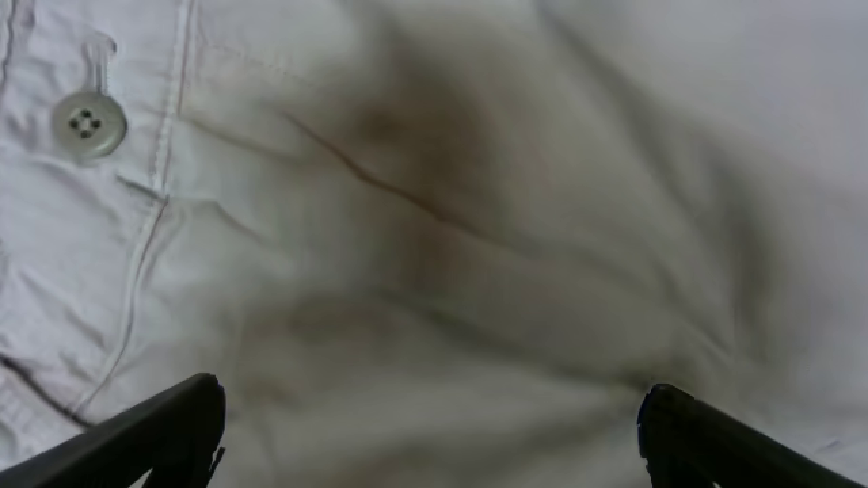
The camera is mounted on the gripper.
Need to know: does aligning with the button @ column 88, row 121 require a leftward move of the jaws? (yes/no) Yes
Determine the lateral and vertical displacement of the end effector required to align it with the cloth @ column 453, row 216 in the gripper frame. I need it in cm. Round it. right 1, up 3
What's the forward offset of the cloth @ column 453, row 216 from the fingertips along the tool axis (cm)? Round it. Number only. 4
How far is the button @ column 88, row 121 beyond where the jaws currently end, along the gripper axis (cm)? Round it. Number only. 6
